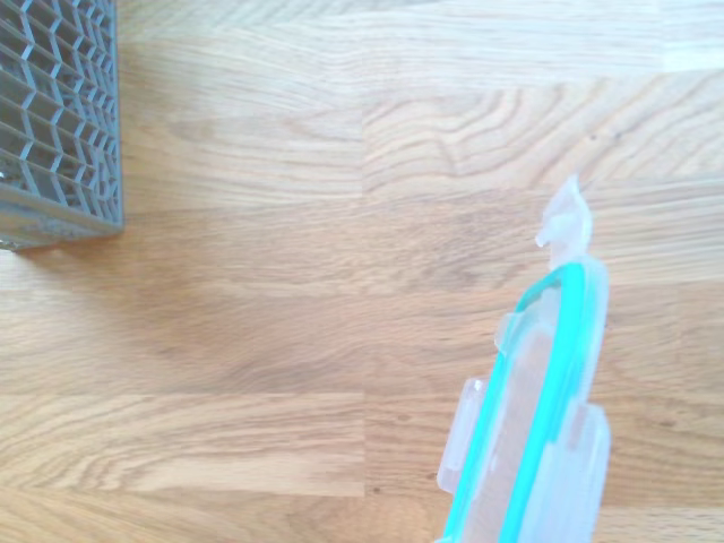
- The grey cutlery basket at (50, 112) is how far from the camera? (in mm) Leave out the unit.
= 334
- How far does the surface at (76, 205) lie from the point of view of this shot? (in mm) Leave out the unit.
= 347
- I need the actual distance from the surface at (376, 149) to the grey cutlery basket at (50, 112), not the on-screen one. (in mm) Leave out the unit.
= 162
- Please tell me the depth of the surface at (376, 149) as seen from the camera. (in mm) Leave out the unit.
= 359
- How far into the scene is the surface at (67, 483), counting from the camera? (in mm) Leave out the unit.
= 375
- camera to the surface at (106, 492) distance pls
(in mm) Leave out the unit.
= 369
